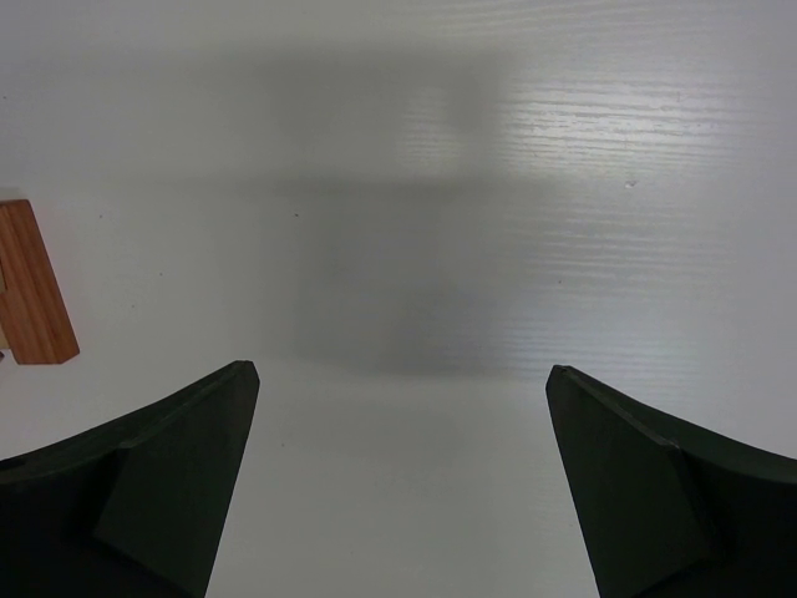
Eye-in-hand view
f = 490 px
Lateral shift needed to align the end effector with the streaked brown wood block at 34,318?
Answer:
19.6 cm left
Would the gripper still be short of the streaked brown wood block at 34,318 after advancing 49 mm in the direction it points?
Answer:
yes
